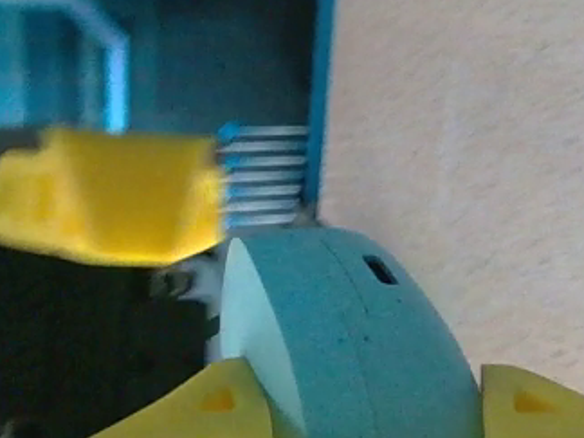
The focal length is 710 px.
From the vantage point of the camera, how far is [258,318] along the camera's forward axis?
0.315 feet

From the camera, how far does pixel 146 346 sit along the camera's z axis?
7.96 inches

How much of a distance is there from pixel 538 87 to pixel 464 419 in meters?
0.360

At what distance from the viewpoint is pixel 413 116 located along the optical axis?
56.0cm

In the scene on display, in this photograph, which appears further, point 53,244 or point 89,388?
point 89,388

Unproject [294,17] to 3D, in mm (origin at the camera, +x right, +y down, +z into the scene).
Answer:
(3, -225, 774)

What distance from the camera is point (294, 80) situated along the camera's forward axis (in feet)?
2.635

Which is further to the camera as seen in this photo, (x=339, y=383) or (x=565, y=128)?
(x=565, y=128)

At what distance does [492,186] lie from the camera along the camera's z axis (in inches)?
18.06

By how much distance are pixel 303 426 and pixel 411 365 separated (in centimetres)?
1.5

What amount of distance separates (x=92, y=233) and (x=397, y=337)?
76 mm

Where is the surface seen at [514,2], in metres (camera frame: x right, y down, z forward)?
(0.139, -0.135, 0.418)

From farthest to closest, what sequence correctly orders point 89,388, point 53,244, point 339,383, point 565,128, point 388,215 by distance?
point 388,215
point 565,128
point 89,388
point 53,244
point 339,383

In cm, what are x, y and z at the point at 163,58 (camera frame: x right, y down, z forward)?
(-13.5, -17.1, 75.3)

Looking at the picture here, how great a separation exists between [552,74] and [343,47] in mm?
328

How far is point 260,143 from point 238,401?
743 millimetres

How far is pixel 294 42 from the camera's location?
2.580ft

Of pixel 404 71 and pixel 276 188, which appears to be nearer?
pixel 404 71

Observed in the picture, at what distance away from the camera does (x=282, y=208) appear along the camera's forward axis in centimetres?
85.8

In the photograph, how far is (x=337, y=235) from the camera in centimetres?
10.5

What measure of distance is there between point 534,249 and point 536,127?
0.075m

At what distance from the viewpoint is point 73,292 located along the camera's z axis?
196 mm

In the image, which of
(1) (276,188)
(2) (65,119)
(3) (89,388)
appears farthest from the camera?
(1) (276,188)
